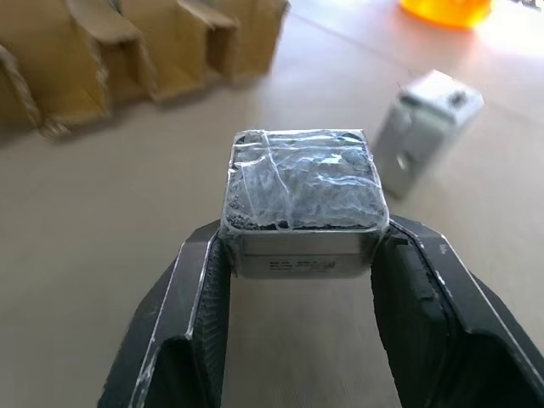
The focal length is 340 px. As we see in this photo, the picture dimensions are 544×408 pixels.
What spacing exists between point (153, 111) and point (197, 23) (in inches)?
1.77

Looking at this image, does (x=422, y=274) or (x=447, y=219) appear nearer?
(x=422, y=274)

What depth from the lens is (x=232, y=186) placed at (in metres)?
0.087

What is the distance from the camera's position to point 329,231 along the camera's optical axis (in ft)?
0.253

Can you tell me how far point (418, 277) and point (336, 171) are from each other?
36 mm

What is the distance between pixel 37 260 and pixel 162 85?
0.092 metres

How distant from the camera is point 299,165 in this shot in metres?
0.092

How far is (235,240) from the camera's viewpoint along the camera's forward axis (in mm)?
79

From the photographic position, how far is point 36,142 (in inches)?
5.11

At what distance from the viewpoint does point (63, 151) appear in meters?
0.129

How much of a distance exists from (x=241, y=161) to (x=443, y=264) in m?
0.055

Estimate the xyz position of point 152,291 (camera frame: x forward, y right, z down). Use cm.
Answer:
(6.5, -2.2, 1.7)

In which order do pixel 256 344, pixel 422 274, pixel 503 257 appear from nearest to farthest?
pixel 422 274
pixel 256 344
pixel 503 257

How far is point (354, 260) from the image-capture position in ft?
0.277

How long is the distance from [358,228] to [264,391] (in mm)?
45

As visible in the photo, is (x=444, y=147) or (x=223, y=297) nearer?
(x=223, y=297)

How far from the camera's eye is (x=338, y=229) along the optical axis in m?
0.077

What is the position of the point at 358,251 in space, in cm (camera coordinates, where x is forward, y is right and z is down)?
(8.2, 2.2, 1.2)

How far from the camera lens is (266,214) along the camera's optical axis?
80mm

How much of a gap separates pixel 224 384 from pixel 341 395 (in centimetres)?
2.8

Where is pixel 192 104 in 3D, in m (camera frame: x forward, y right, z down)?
(0.166, -0.037, -0.049)

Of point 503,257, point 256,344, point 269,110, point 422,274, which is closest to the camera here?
point 422,274
